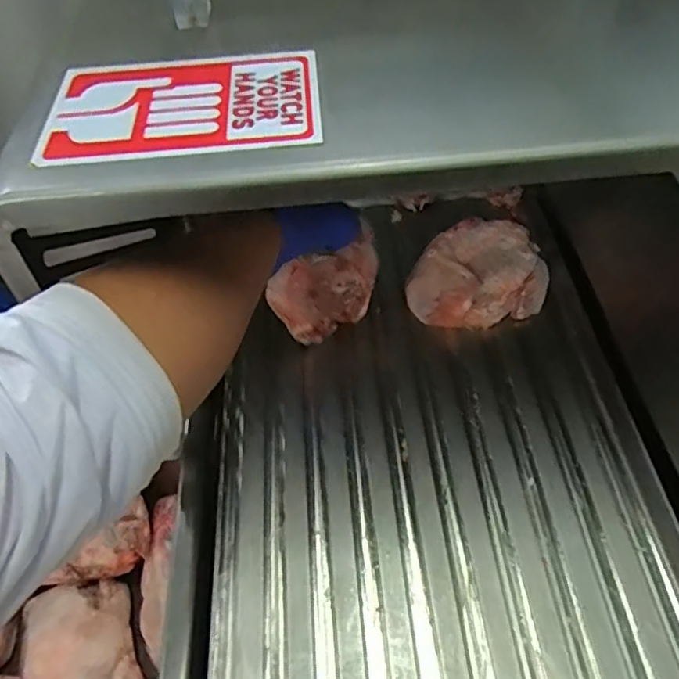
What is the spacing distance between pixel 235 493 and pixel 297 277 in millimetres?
214

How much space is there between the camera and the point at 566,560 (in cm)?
49.8

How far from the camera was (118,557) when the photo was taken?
3.667 feet

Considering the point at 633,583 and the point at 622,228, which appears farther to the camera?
the point at 622,228

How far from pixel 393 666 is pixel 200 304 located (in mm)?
322

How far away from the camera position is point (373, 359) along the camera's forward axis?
0.63 m

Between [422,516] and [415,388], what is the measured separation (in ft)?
0.44

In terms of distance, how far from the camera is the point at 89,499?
255mm

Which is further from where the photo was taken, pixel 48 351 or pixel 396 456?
pixel 396 456

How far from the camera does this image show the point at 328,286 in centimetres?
58.9

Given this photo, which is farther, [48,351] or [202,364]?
[202,364]

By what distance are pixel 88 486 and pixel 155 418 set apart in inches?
2.15

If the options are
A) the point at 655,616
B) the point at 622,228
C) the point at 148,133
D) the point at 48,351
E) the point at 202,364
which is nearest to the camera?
the point at 48,351

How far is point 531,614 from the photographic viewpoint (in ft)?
1.56

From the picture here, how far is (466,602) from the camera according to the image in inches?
19.01

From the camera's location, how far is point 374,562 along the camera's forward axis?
0.51 metres

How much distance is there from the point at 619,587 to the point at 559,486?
94 mm

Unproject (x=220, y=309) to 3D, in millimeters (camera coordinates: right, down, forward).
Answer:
(-73, -18, 359)

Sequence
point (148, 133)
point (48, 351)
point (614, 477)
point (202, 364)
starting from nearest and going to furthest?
1. point (48, 351)
2. point (148, 133)
3. point (202, 364)
4. point (614, 477)

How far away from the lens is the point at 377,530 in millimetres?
525

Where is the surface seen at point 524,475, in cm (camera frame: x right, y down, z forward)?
(17.3, 12.7, 54.9)

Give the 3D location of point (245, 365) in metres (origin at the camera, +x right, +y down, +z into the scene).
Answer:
(-0.101, 0.028, 0.629)

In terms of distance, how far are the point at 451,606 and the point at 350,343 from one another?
280 mm
